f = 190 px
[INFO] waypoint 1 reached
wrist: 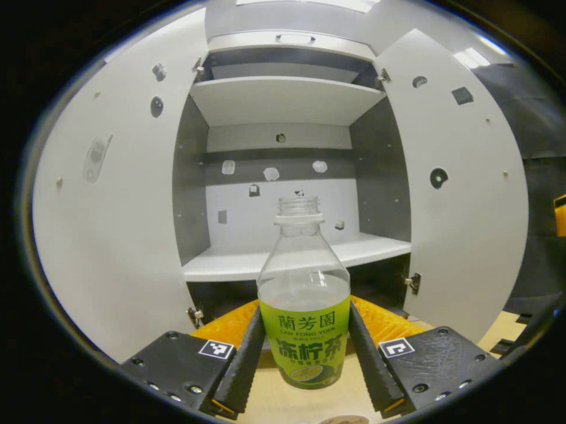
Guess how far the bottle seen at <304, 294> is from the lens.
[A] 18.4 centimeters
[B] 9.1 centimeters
[B]
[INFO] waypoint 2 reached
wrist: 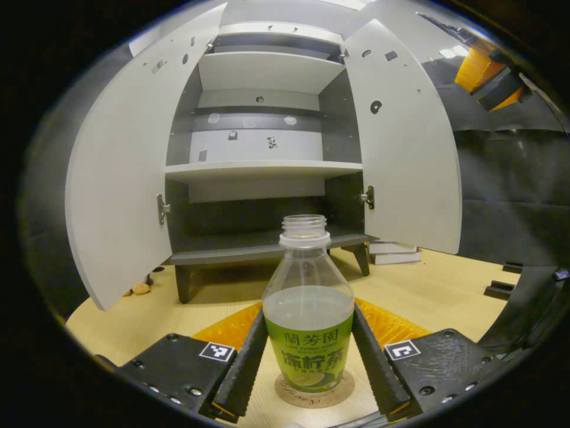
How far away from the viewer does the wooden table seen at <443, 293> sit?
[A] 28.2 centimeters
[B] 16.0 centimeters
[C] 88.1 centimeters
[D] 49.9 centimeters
[A]
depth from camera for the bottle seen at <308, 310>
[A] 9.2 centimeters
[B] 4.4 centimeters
[A]
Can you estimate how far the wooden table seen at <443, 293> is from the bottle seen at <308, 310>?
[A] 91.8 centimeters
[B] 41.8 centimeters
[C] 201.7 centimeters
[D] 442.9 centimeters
[B]
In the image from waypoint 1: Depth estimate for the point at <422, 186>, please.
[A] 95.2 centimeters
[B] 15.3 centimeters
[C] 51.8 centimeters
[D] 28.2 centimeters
[D]
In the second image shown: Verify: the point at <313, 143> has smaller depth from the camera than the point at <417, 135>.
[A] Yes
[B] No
[B]
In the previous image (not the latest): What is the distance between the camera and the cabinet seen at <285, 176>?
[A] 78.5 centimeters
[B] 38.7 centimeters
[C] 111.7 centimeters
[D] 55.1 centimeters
[D]
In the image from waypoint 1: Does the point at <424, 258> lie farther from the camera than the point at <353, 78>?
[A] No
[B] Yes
[A]
